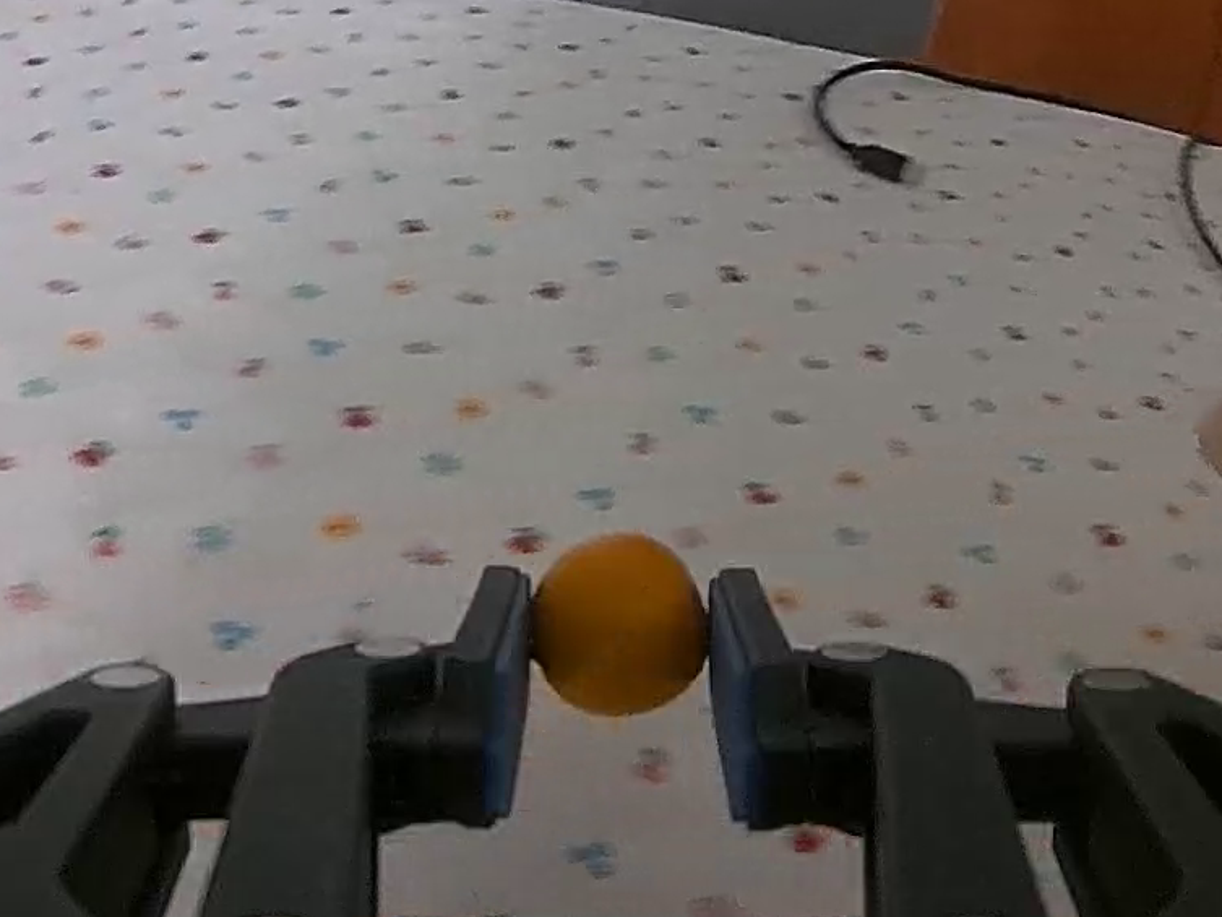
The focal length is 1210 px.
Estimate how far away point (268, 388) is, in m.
0.26
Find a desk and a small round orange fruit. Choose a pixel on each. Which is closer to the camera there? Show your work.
Desk: at (250, 268), depth ≈ 29.5 cm
Small round orange fruit: at (619, 625), depth ≈ 14.7 cm
Compare the depths: 14.7 < 29.5
Answer: small round orange fruit
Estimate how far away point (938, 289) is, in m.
0.37
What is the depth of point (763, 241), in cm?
36.6
